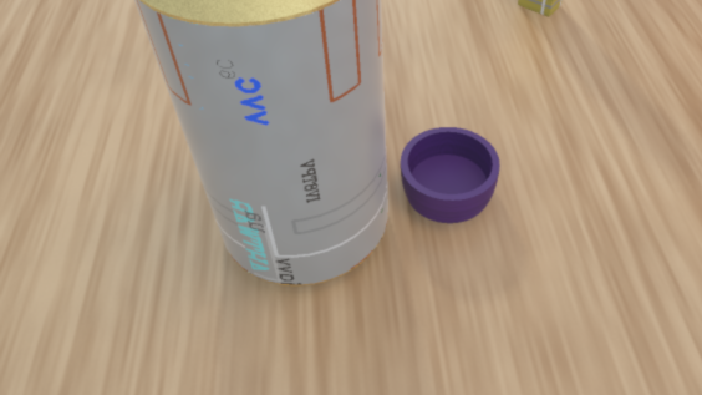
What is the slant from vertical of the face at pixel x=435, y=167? Around 90°.
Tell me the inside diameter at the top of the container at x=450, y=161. Around 3 cm.
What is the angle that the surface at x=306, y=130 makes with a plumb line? Around 0°.
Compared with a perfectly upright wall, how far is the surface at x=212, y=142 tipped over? Around 0°.
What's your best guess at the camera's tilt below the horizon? Around 51°.
